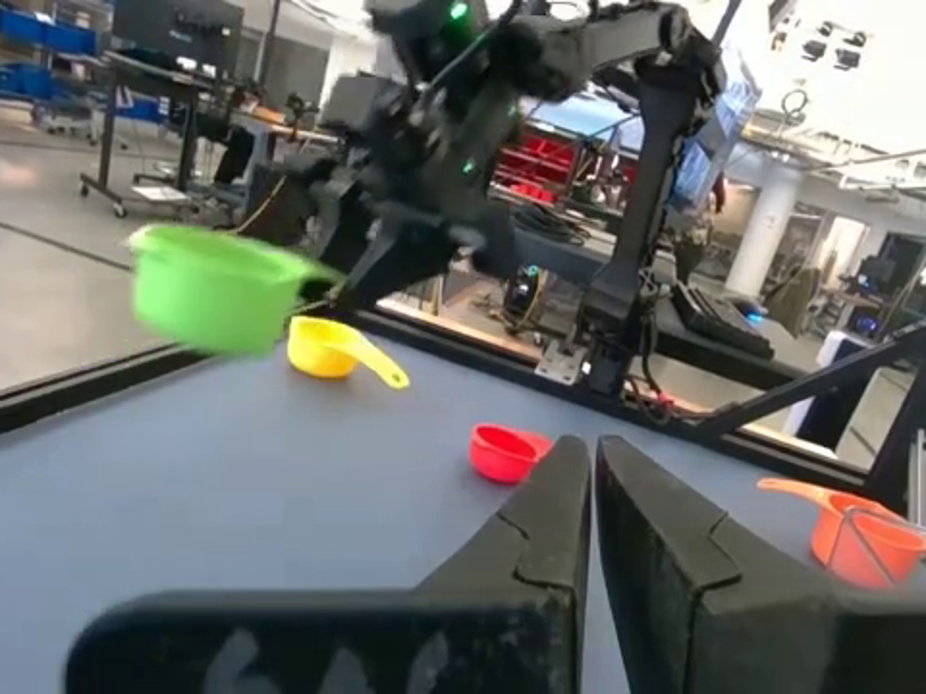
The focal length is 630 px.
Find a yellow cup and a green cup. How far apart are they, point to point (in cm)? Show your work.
Yellow cup: pixel (330, 347), depth ≈ 60.7 cm
Green cup: pixel (218, 280), depth ≈ 29.1 cm
Offset in the image plane ≈ 5.9 cm
Depth offset = 60.7 - 29.1 = 31.6 cm
Total distance = √(offset in the image plane² + depth offset²) = √(5.9² + 31.6²) = 32.1 cm
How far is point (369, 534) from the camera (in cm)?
40.7
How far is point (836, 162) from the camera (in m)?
4.139
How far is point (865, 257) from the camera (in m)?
4.208
